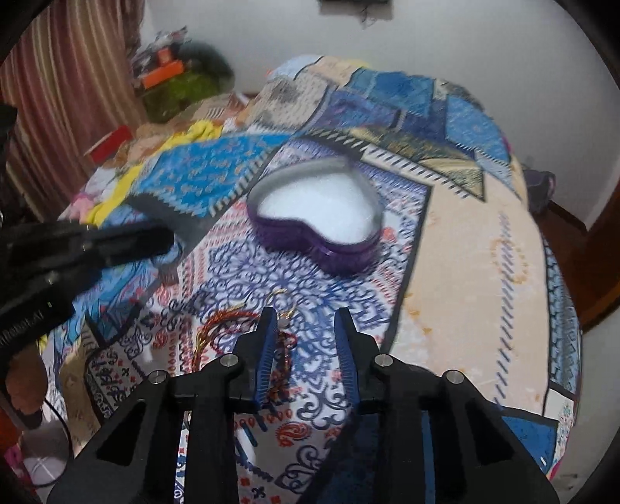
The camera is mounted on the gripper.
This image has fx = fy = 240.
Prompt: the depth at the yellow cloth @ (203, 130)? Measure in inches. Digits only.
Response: 23.1

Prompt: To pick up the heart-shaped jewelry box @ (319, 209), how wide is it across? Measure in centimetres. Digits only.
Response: 9.3

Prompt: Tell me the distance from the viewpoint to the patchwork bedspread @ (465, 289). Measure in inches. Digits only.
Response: 6.2

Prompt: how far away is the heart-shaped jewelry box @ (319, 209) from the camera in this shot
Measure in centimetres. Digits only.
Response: 17.3

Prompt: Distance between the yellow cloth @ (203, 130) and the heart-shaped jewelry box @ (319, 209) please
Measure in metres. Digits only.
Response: 0.608

